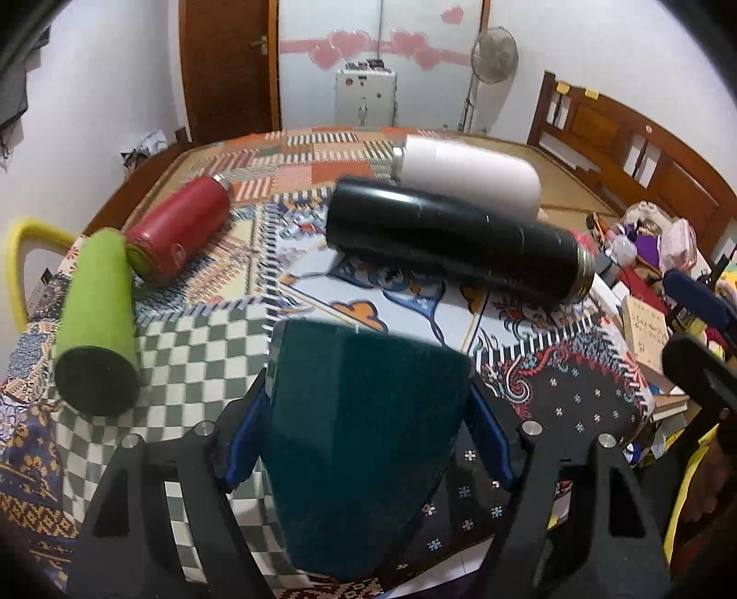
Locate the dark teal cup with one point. (359, 443)
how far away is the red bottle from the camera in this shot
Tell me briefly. Estimated at 19.2 centimetres.
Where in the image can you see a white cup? (470, 173)
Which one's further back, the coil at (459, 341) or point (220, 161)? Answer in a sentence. I don't see a coil.
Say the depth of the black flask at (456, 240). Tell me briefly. 17.7 centimetres.
